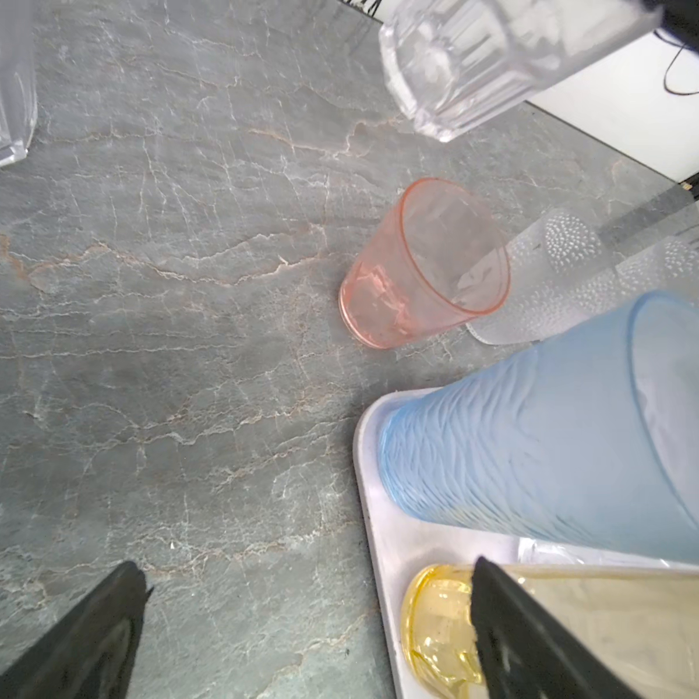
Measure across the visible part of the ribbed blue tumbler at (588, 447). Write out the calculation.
Real size ≈ 7.6 cm
Edges: (573, 543), (611, 312)
Apparent size = sqrt((611 - 573)^2 + (543 - 312)^2) = 234 px
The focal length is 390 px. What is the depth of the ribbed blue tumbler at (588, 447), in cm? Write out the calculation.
Depth = focal length * real size / apparent size = 390 * 7.6 / 234 = 12.7 cm
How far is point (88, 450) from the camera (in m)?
0.174
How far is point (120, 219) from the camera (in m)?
0.210
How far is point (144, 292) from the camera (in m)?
0.204
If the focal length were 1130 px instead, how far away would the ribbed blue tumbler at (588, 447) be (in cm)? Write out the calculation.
Depth = focal length * real size / apparent size = 1130 * 7.6 / 234 = 36.7 cm
